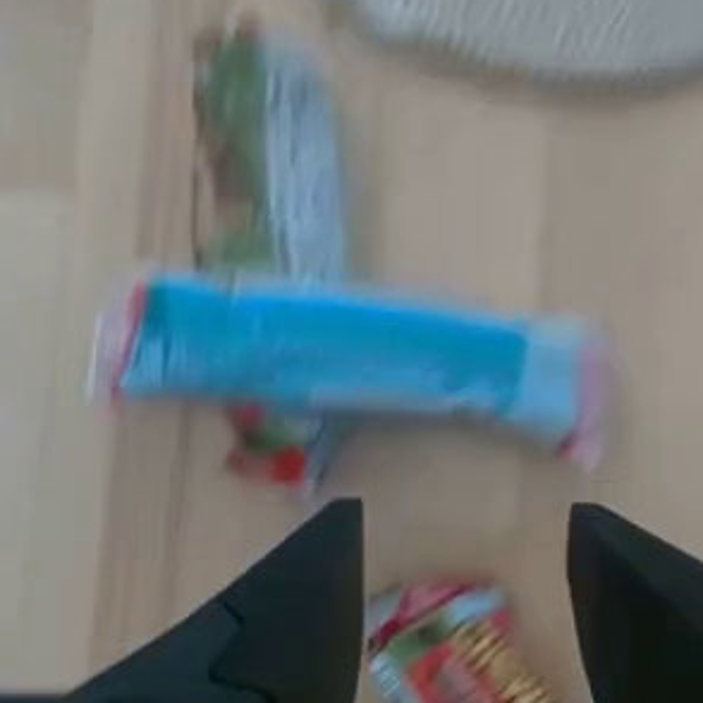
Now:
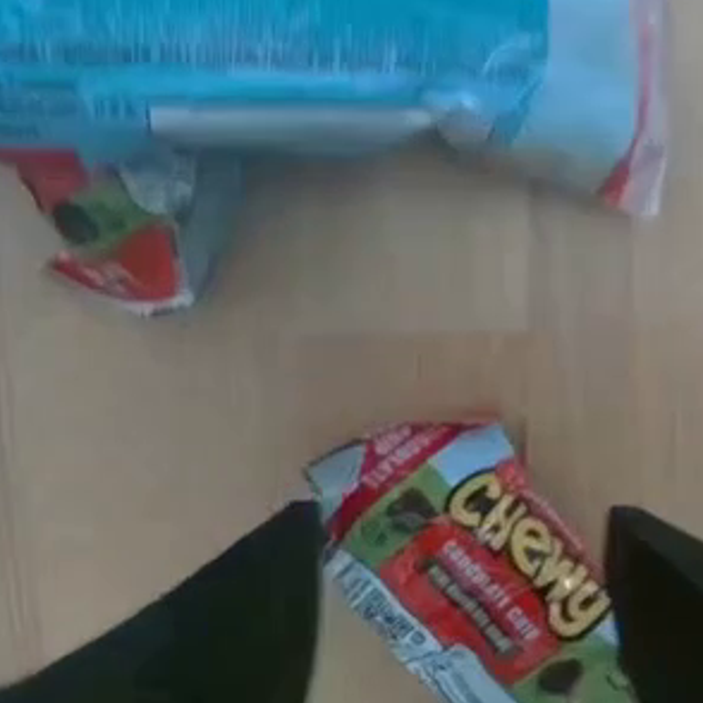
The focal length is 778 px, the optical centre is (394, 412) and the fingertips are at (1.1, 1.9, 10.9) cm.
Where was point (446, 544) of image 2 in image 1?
[448, 660]
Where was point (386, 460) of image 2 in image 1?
[415, 603]
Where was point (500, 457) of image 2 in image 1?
[489, 607]
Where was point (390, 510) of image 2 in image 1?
[415, 634]
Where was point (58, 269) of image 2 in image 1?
[232, 461]
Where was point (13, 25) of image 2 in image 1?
[246, 345]
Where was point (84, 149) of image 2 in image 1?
[269, 404]
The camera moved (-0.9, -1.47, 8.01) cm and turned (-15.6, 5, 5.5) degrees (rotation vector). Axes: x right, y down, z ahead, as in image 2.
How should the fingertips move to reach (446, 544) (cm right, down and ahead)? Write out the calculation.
Match in image 1: (448, 660)
Lens distortion: small
With the camera's turn undone = (448, 660) rotated by (15.6, -5, -5.5) degrees = (391, 437)
Shift in y = 437 - 544 = -107 px
Pixels from centre = 437 - 412 = 25 px
Depth = (focal length * move down - pixels from centre * move ahead) / shift = (778 * (-1.47) - 25 * 8.01) / (-107) = (-1143.66 - 200.25) / (-107) = -1343.91 / (-107) = 12.6 cm
Right of the camera = (x - centre x) * depth / focal length = (446 - 394) * 12.6 / 778 = 0.8 cm
Down from the camera = (y - centre y) * depth / focal length = (544 - 412) * 12.6 / 778 = 2.1 cm
Offset = (right, down, depth) - fingertips = (0.8, 2.1, 12.6) - (1.1, 1.9, 10.9) = (-0.3, 0.2, 1.7) cm
Between the fingers? maybe
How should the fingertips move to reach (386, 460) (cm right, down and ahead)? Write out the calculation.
Match in image 1: (415, 603)
Lens distortion: small
With the camera's turn undone = (415, 603) rotated by (15.6, -5, -5.5) degrees = (355, 388)
Shift in y = 388 - 460 = -72 px
Pixels from centre = 388 - 412 = -24 px
Depth = (focal length * move down - pixels from centre * move ahead) / shift = (778 * (-1.47) - (-24) * 8.01) / (-72) = (-1143.66 - (-192.24)) / (-72) = -951.42 / (-72) = 13.2 cm
Right of the camera = (x - centre x) * depth / focal length = (386 - 394) * 13.2 / 778 = -0.1 cm
Down from the camera = (y - centre y) * depth / focal length = (460 - 412) * 13.2 / 778 = 0.8 cm
Offset = (right, down, depth) - fingertips = (-0.1, 0.8, 13.2) - (1.1, 1.9, 10.9) = (-1.2, -1.1, 2.3) cm
Between the fingers? no
